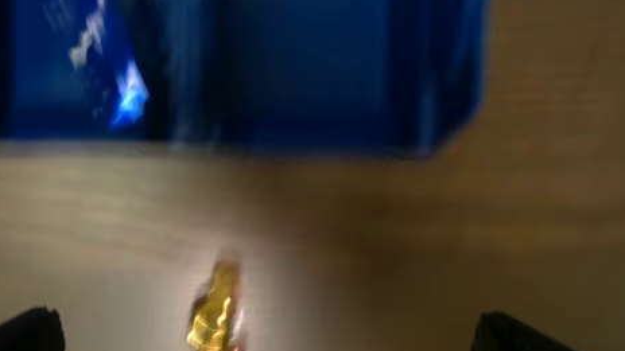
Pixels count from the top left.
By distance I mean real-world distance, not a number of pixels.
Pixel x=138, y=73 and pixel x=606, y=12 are 24.9 cm apart.
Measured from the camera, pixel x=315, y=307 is 23.2 cm away.
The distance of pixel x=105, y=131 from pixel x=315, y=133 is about 9.3 cm.
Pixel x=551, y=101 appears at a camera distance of 25.1 cm.
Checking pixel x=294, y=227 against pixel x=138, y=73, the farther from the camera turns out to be pixel x=294, y=227.
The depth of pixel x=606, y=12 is 25.4 cm.
